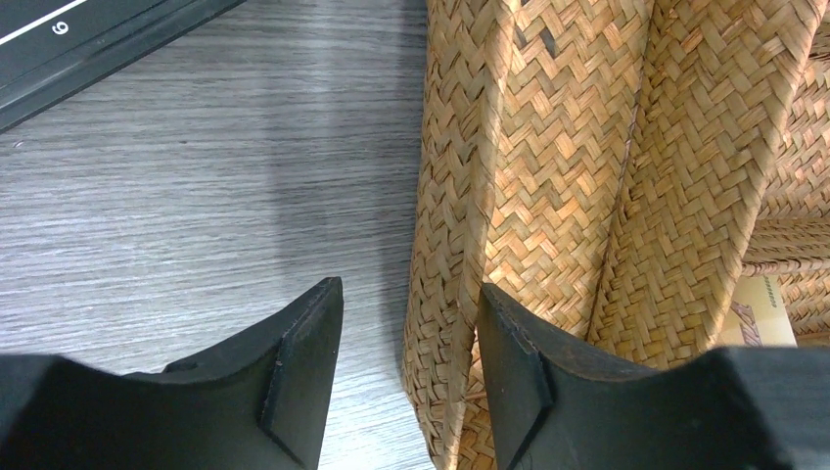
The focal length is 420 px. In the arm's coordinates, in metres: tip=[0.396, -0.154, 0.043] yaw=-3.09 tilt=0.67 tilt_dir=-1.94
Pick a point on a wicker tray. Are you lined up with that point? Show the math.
Wicker tray: pixel (612, 110)
Where the gripper would land if it went straight down: (387, 265)
Gap right in the image ≈ 0.098 m
Gap up in the image ≈ 0.062 m
Image right, in the arm's axes = (cos(yaw), sin(yaw)) = (cos(-3.09), sin(-3.09)) = (-0.999, -0.052)
Image up, in the arm's axes = (-sin(yaw), cos(yaw)) = (0.052, -0.999)
Move = gap right × image right + gap up × image up = 0.098 × (-0.999, -0.052) + 0.062 × (0.052, -0.999) = (-0.095, -0.067) m
New position = tip + move = (0.396, -0.154) + (-0.095, -0.067) = (0.301, -0.221) m
Length of the move = √((-0.095)² + (-0.067)²) = 0.116 m
Lined up (within 0.02 m)? 0.116 ≥ 0.02, so no
